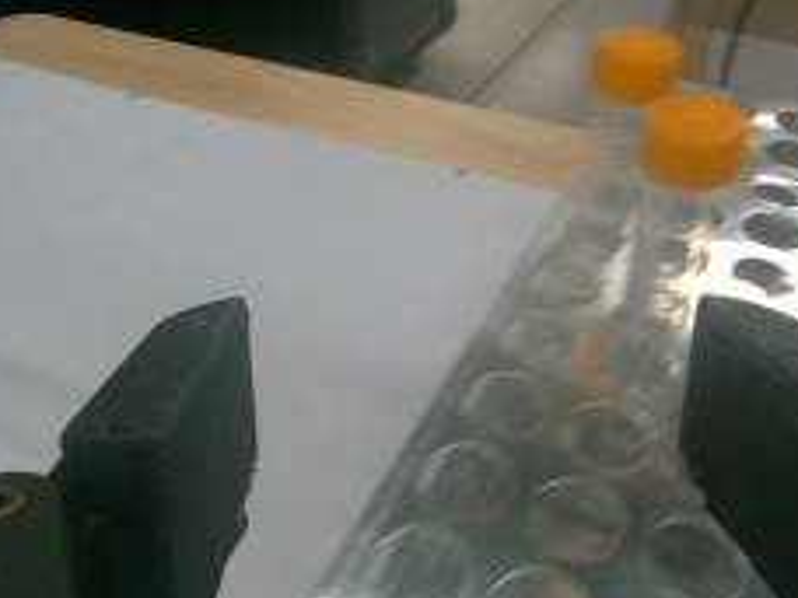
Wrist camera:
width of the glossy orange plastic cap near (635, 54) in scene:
0.019 meters.
